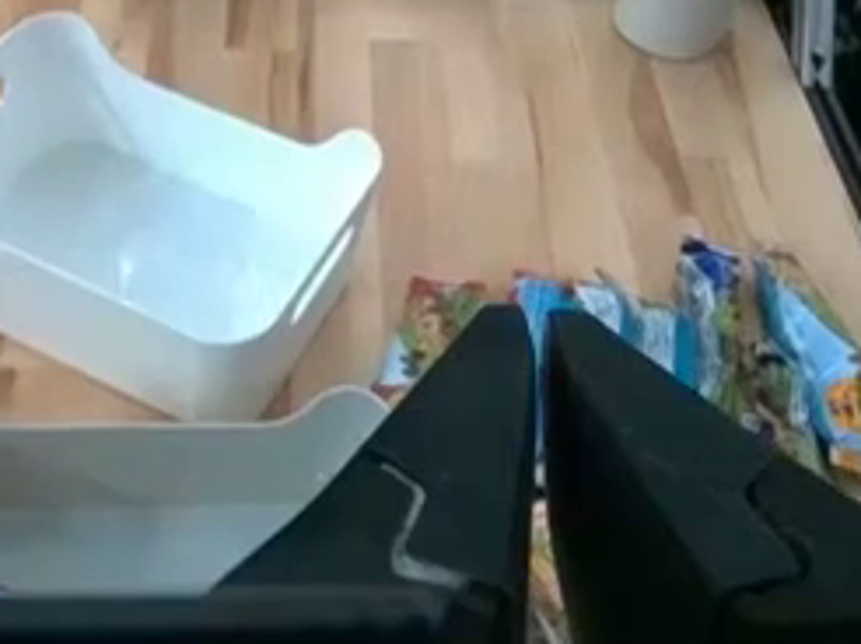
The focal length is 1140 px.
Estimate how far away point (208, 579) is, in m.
0.443
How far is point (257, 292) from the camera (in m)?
0.540
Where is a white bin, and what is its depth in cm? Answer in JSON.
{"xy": [124, 229], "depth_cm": 54.8}
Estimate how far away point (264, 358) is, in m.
0.460
